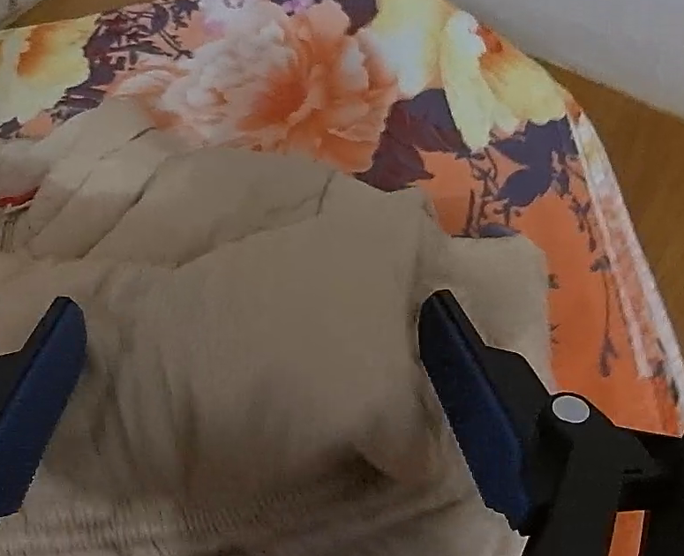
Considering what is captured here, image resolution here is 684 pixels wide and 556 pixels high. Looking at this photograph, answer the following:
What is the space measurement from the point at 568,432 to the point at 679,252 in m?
0.21

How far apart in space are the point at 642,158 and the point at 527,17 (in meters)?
0.11

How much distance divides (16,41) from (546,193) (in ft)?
1.32

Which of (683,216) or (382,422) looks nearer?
(382,422)

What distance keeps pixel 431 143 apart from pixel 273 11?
143 millimetres

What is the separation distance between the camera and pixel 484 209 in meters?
0.25

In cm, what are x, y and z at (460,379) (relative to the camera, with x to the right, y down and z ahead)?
(2.2, 1.9, 9.9)

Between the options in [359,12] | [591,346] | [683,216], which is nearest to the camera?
[591,346]

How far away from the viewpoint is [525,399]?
3.39 inches

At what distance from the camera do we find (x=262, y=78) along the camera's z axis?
0.31 metres

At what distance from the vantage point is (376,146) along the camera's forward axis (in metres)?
0.28

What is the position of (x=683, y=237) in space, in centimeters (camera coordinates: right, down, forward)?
(18.0, -1.1, 24.2)

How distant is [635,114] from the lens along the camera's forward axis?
286mm

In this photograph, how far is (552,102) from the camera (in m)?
0.26

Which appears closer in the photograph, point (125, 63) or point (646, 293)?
point (646, 293)

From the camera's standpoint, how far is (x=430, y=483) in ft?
0.39

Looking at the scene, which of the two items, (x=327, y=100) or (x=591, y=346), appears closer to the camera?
(x=591, y=346)

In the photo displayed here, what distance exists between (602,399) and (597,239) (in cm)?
7.6

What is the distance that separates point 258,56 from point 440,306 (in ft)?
0.85

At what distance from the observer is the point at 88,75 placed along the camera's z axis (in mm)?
332

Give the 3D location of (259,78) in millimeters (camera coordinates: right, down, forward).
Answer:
(-49, -119, 307)

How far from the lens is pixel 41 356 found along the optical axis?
0.09m

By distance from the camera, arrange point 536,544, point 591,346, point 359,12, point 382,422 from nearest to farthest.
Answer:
1. point 536,544
2. point 382,422
3. point 591,346
4. point 359,12
